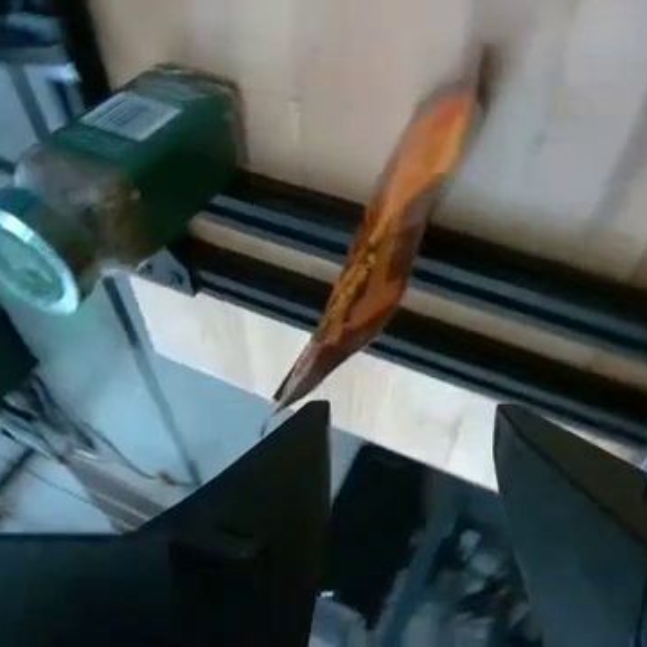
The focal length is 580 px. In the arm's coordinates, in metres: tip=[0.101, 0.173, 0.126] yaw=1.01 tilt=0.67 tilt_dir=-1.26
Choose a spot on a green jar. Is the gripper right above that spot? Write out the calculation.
Green jar: at (114, 182)
Spot straight below the gripper: (564, 110)
Error right in the picture ≈ -0.125 m
Error up in the picture ≈ -0.016 m
Picture right, in the arm's axes = (cos(yaw), sin(yaw)) = (cos(1.01), sin(1.01)) = (0.532, 0.847)
Picture up, in the arm's axes = (-sin(yaw), cos(yaw)) = (-0.847, 0.532)
Move = error right × picture right + error up × picture up = -0.125 × (0.532, 0.847) + (-0.016) × (-0.847, 0.532) = (-0.053, -0.114) m
New position = tip + move = (0.101, 0.173) + (-0.053, -0.114) = (0.048, 0.059) m
Length of the move = √((-0.053)² + (-0.114)²) = 0.126 m
Lined up (within 0.02 m)? 0.126 ≥ 0.02, so no
